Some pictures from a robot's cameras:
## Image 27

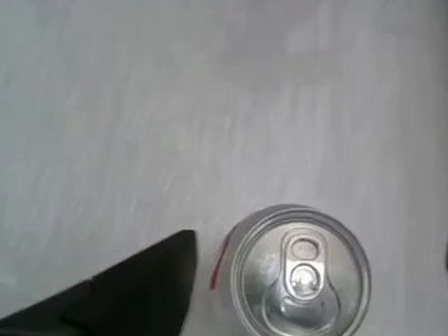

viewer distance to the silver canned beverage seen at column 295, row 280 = 144 millimetres
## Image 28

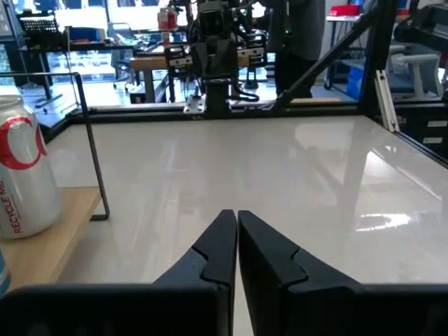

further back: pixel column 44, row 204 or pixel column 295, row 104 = pixel column 295, row 104
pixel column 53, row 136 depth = 655 millimetres
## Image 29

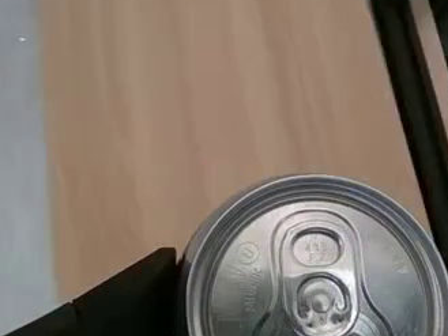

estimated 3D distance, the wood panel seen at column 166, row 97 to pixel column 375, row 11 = 169 millimetres
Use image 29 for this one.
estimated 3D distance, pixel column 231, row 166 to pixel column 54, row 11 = 140 millimetres
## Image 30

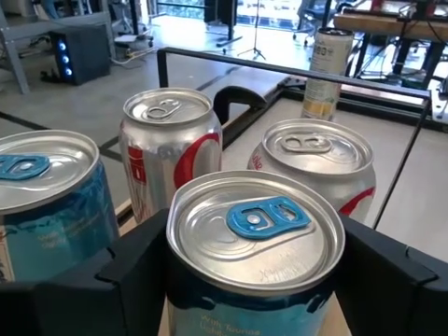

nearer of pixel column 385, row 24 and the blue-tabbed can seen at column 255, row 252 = the blue-tabbed can seen at column 255, row 252
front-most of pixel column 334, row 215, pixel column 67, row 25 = pixel column 334, row 215
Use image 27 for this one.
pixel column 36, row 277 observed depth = 251 millimetres
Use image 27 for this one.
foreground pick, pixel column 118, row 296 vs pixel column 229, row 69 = pixel column 118, row 296
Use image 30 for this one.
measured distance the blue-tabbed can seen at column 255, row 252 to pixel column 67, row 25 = 3270 millimetres
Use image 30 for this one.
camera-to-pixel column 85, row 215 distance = 115 millimetres
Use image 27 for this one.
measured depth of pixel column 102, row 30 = 312 millimetres
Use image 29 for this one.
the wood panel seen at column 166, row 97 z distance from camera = 255 millimetres
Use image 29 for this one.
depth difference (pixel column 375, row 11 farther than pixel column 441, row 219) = 54 millimetres
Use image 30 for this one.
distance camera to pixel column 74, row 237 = 113 millimetres
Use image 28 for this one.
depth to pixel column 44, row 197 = 267 millimetres
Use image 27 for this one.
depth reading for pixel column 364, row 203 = 286 millimetres
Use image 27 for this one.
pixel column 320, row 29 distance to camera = 334 millimetres
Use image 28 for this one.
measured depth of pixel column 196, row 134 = 671 millimetres
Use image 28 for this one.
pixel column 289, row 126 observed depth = 716 millimetres
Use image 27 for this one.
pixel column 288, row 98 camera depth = 310 millimetres
